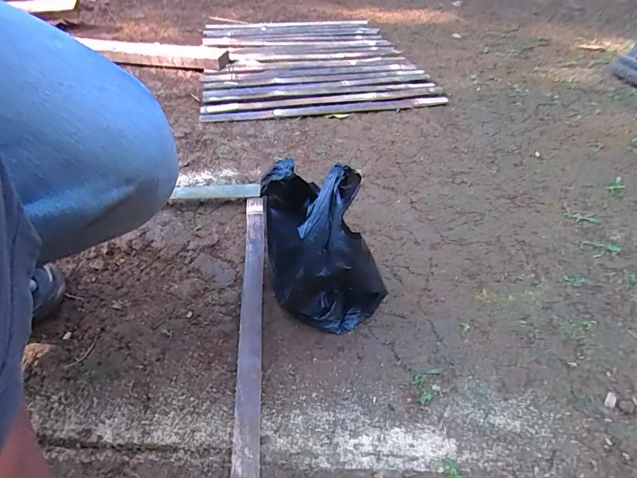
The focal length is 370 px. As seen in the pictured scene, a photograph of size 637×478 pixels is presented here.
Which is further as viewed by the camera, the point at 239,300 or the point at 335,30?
the point at 335,30

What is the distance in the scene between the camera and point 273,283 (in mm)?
512

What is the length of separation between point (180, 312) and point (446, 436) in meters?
0.367

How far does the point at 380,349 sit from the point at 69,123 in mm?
401

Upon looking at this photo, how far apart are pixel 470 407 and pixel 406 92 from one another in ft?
2.748

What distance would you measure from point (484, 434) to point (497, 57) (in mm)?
1241

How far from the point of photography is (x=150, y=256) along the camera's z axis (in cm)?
58.2

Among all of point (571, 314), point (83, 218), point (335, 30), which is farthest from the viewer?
point (335, 30)

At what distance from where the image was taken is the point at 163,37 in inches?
55.94

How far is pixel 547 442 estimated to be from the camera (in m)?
0.399

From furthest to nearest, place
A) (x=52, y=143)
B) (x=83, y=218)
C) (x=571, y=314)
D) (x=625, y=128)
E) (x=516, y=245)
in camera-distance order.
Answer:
(x=625, y=128) > (x=516, y=245) > (x=571, y=314) > (x=83, y=218) > (x=52, y=143)

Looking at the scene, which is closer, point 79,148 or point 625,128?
point 79,148

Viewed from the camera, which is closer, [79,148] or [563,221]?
[79,148]

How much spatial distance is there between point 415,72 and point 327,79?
0.270 meters

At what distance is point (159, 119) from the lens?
0.322 metres

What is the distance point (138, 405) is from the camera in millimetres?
414

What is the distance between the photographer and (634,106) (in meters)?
1.010

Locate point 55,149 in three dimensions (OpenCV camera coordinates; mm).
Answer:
(-188, -64, 261)

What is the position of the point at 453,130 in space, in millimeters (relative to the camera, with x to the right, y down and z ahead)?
(334, -269, 902)

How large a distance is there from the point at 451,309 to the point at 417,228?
168mm

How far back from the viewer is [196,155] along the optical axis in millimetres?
786

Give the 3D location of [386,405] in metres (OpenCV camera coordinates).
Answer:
(0.078, 0.191, 0.419)

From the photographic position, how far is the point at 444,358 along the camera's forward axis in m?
0.467
